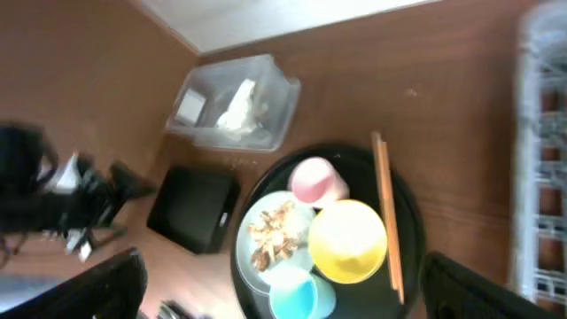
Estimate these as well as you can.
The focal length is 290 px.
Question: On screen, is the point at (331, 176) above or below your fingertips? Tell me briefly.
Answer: The point at (331, 176) appears above the fingertips in the image.

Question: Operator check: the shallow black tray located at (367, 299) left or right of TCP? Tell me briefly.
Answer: Pretty sure it's right.

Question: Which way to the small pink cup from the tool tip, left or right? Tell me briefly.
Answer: Right, that's it.

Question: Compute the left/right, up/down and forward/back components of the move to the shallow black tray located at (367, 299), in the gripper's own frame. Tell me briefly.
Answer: Move 12.4 cm right, 29.0 cm down and 22.4 cm forward.

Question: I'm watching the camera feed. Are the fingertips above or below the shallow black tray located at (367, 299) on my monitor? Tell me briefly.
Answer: In the image, the fingertips are above the shallow black tray located at (367, 299).

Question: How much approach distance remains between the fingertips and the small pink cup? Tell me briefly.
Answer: Close to 33.1 cm.

